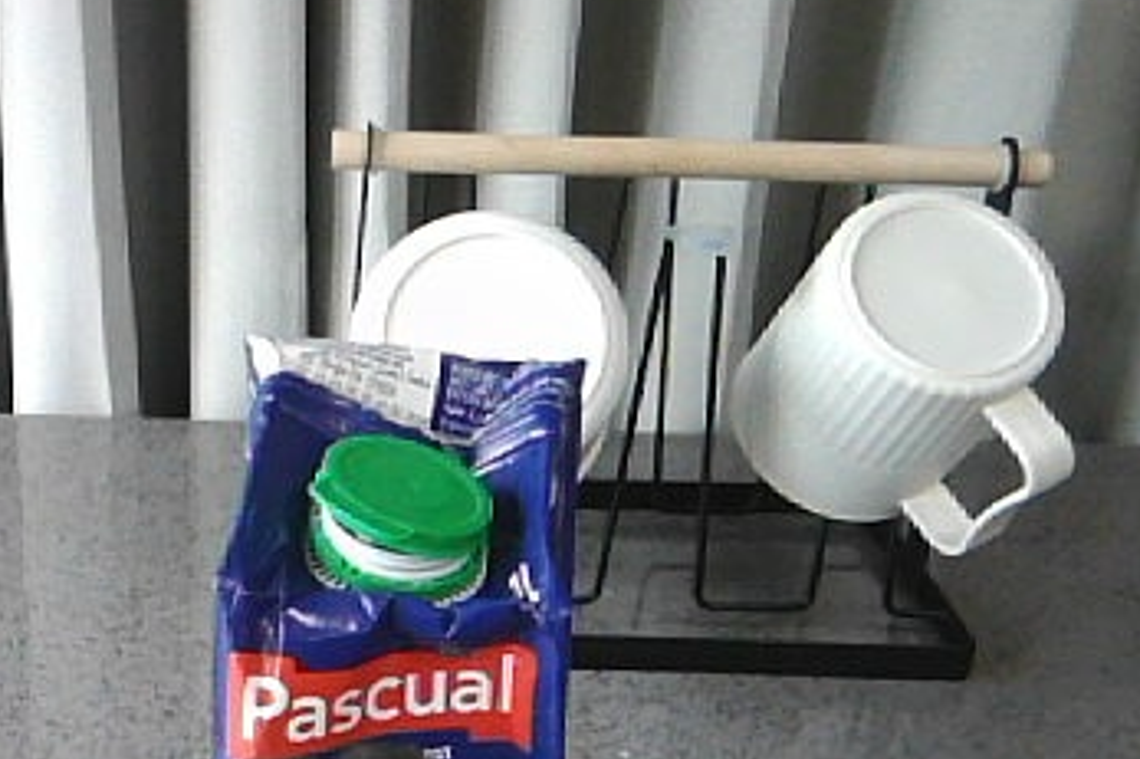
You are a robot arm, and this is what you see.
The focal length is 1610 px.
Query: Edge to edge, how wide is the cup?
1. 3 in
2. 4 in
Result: 2
